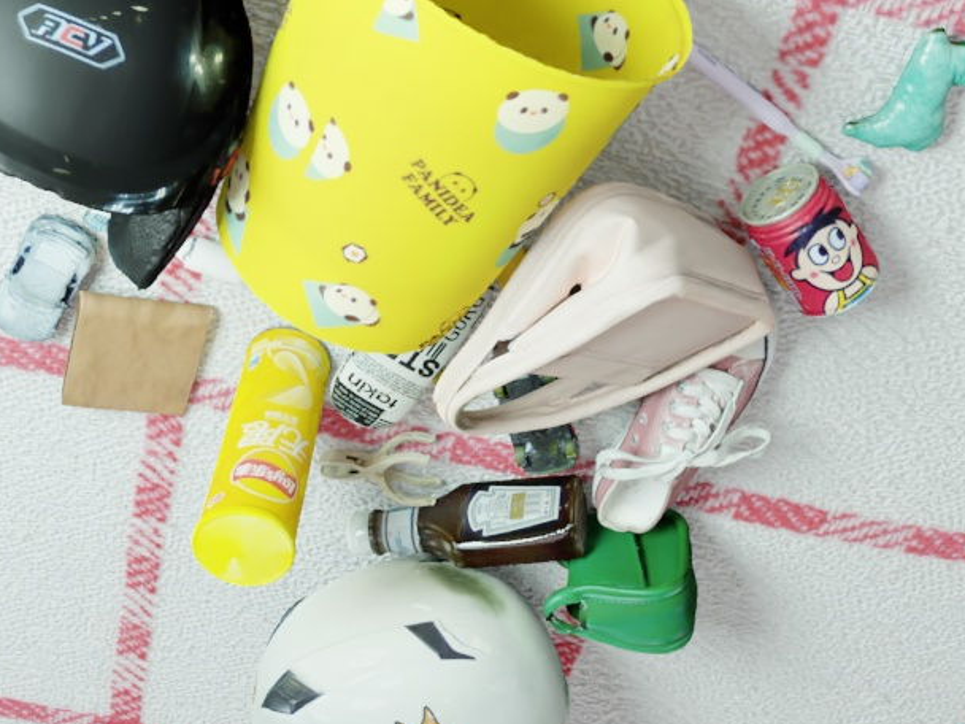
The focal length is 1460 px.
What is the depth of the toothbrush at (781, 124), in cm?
98.0
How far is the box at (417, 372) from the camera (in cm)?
107.9
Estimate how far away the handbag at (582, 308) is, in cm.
100.1
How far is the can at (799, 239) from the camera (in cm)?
101.1
